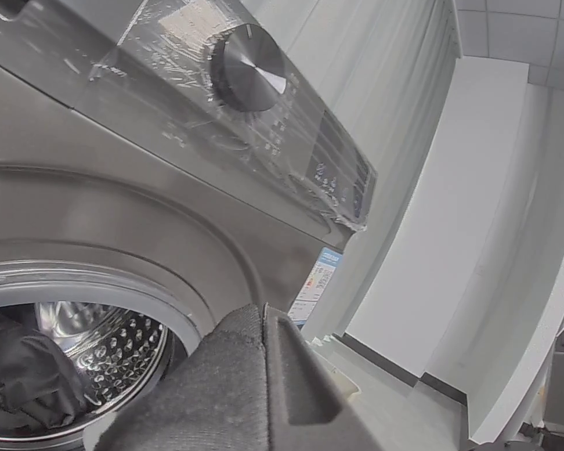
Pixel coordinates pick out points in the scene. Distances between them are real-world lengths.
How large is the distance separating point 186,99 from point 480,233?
2.696 m

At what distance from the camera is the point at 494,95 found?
235.7cm

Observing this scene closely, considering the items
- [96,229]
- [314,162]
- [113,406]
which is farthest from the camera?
[113,406]

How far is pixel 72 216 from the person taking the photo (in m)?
0.159

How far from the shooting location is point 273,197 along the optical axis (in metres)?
0.266

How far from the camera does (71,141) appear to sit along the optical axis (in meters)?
0.132

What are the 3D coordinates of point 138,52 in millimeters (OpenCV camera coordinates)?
(-75, -87, 127)

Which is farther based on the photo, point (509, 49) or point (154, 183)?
point (509, 49)

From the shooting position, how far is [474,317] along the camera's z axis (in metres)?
2.259

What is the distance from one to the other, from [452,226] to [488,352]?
1074mm

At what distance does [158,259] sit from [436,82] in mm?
2700

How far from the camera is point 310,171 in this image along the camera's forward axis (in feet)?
0.928

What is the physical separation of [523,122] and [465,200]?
98.0 cm

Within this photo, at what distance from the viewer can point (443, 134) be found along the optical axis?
2516mm

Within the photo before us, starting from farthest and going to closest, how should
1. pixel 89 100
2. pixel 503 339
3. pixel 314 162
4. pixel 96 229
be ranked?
pixel 503 339
pixel 314 162
pixel 96 229
pixel 89 100

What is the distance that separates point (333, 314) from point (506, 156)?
196.9cm

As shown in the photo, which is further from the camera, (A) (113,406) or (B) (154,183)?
(A) (113,406)

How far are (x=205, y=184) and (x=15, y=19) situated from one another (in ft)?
0.505

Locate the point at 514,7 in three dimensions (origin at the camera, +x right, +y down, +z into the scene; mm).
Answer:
(1971, -1611, 1674)

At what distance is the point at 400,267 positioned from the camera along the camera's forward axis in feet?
8.141

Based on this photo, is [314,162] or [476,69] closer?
[314,162]

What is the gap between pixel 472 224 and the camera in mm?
2305

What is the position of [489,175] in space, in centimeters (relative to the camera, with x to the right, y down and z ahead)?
(178.7, -34.6, 230.2)
